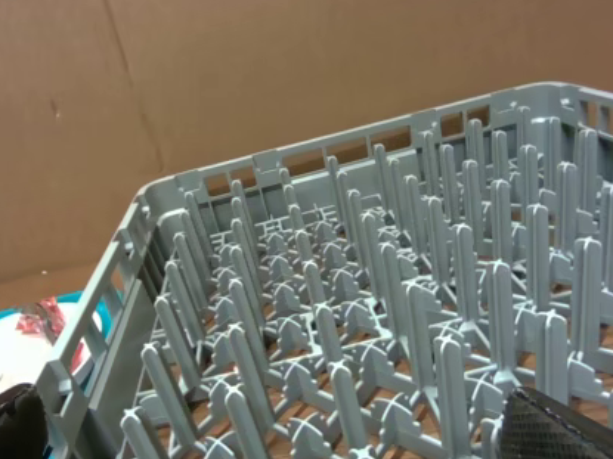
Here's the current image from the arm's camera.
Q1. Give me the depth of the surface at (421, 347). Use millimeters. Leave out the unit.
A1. 294

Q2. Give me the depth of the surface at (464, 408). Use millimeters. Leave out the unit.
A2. 253

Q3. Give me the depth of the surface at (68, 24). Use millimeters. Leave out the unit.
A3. 513

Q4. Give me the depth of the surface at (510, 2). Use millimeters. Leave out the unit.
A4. 538

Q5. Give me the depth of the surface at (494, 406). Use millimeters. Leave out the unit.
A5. 280

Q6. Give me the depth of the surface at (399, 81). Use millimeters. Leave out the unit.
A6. 567

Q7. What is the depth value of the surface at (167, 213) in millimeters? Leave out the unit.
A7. 560

